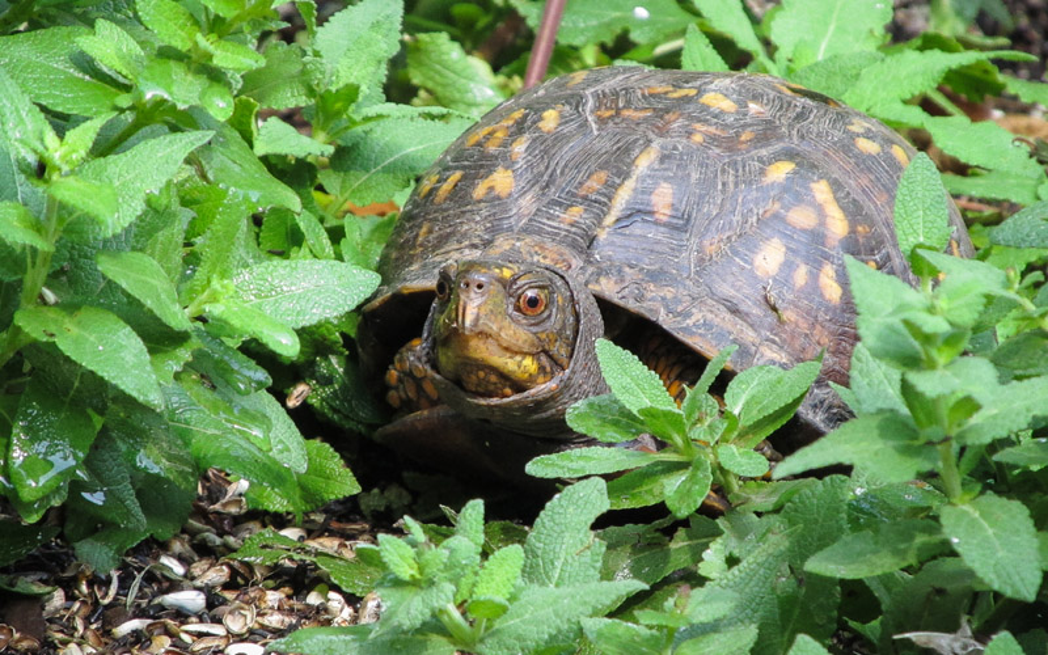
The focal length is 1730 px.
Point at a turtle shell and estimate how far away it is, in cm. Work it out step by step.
Position in the image: (676, 210)
Edges: (419, 184), (970, 241)
Size in pixels = √((970 − 419)² + (241 − 184)²) = 554 px
Actual size ≈ 12.8 cm
Depth = focal length × actual size ÷ size in pixels = 1730 × 12.8 ÷ 554 = 40.0 cm
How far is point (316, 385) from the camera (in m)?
0.420
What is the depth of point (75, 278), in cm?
32.5
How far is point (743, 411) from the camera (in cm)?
33.1
